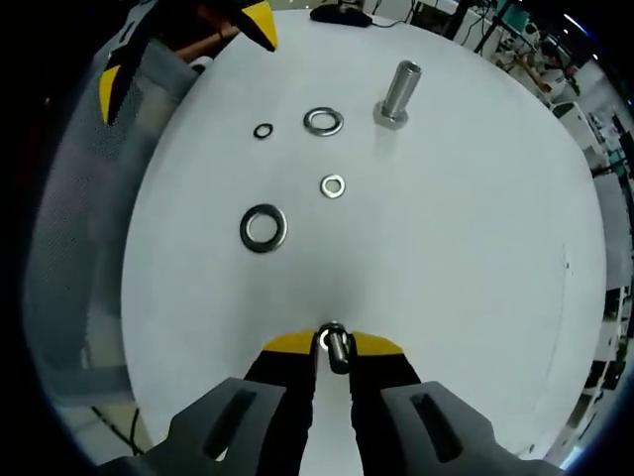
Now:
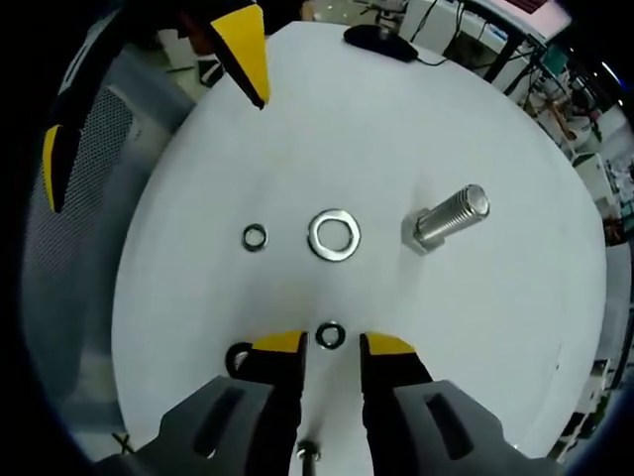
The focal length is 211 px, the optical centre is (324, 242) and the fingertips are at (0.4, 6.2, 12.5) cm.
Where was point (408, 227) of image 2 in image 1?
[377, 110]
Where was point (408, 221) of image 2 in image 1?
[377, 107]
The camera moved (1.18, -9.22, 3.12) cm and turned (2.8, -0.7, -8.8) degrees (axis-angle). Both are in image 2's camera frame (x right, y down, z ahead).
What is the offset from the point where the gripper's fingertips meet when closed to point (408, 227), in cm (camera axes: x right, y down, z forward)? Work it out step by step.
Same point in image 1: (377, 110)
Lens distortion: too large to triangulate
Depth ≈ 14.6 cm
Right of the camera ≈ 6.2 cm
Down from the camera ≈ -1.1 cm
From the fingertips = (right, down, depth) − fingertips = (6.2, -1.1, 14.6) − (0.4, 6.2, 12.5) = (5.8, -7.3, 2.1) cm
Between the fingers? no
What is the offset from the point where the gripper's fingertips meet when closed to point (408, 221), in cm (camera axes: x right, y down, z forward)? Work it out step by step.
Same point in image 1: (377, 107)
Lens distortion: too large to triangulate
Depth ≈ 14.7 cm
Right of the camera ≈ 6.2 cm
Down from the camera ≈ -1.6 cm
From the fingertips = (right, down, depth) − fingertips = (6.2, -1.6, 14.7) − (0.4, 6.2, 12.5) = (5.8, -7.8, 2.2) cm
Between the fingers? no
